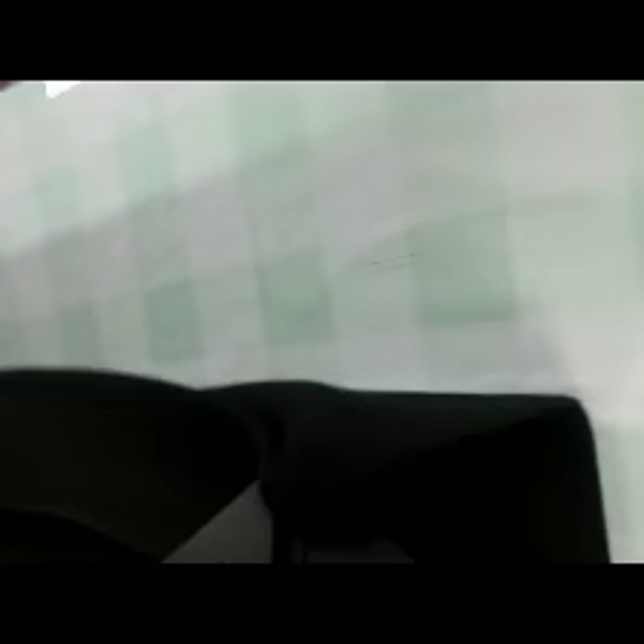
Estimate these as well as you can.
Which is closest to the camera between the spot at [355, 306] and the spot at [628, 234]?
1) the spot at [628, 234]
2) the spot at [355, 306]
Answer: 1
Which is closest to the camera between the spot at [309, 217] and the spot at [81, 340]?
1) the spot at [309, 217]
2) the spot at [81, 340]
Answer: 1
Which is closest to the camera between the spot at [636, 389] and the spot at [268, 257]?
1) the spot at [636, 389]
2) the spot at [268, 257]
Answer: 1
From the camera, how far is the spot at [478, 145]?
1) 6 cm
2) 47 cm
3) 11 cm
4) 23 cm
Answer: 4
